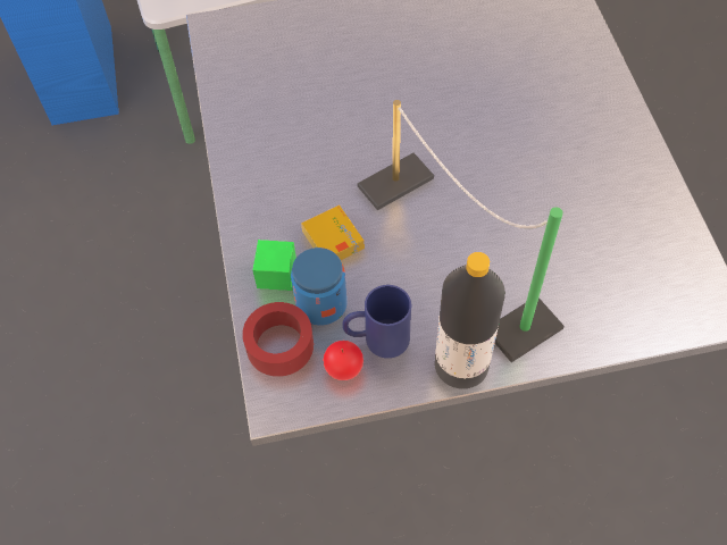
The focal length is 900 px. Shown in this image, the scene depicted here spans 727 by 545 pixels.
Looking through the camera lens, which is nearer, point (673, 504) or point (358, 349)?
point (358, 349)

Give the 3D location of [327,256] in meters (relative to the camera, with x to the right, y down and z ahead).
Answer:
(-0.057, -0.026, 1.436)

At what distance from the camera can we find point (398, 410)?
4.677 feet

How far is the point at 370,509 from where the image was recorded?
2.02 metres

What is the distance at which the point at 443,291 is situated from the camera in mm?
1260

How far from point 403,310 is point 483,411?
0.77 meters

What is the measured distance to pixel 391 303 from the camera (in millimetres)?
1455

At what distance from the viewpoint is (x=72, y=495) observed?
2050 millimetres

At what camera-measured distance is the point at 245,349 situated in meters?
1.44

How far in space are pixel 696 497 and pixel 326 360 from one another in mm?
1064

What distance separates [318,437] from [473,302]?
98.1 cm

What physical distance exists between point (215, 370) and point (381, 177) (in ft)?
2.63

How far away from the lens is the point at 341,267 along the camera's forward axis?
4.675ft

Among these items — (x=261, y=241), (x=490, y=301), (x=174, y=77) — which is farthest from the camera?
(x=174, y=77)

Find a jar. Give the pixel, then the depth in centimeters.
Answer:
[319,285], 140.8 centimeters

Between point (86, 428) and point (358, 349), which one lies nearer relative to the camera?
point (358, 349)

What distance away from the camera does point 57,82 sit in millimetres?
2489

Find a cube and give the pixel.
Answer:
(274, 265)

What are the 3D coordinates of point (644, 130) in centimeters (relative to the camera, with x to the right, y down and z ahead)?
(53.1, -26.9, 170.7)

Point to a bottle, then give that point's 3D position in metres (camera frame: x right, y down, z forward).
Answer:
(468, 323), at (0.145, 0.070, 1.251)
